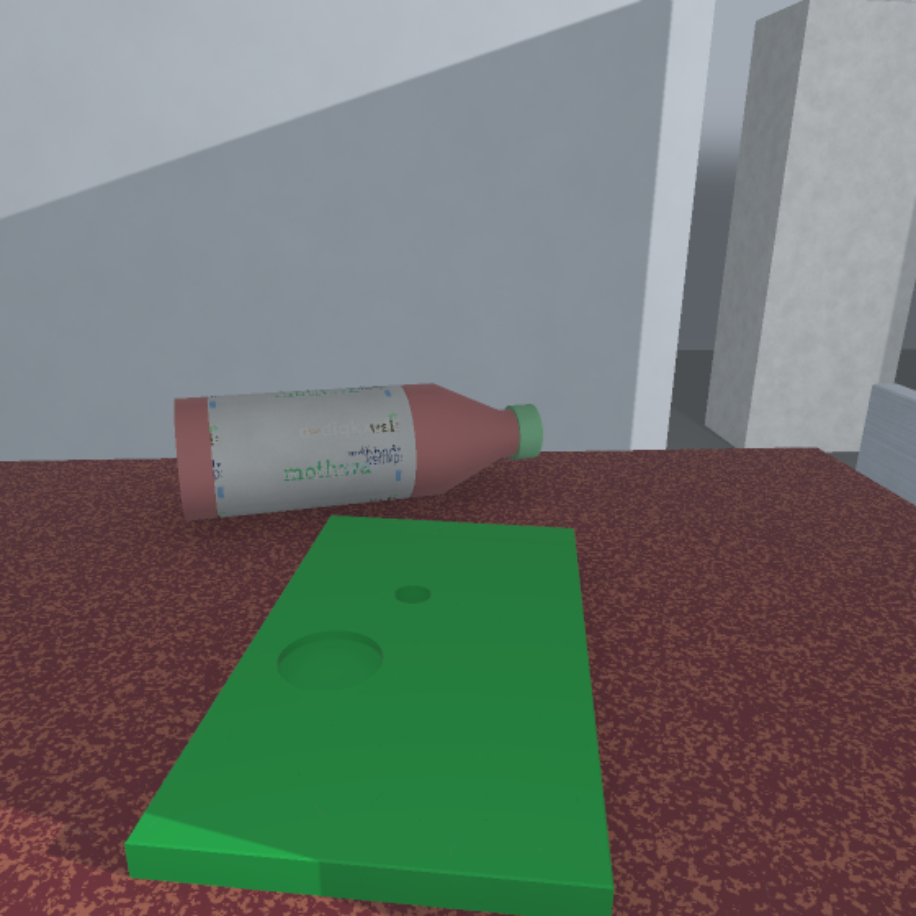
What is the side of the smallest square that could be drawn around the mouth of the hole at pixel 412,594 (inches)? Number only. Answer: 0.6
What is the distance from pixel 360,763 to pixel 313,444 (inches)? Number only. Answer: 7.3
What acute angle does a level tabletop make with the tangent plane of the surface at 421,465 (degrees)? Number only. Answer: 83
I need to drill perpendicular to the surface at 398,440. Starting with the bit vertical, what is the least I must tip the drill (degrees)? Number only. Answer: 70
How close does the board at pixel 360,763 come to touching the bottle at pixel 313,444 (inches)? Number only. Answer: 0.7
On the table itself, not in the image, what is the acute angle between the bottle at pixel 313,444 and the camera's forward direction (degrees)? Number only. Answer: 72
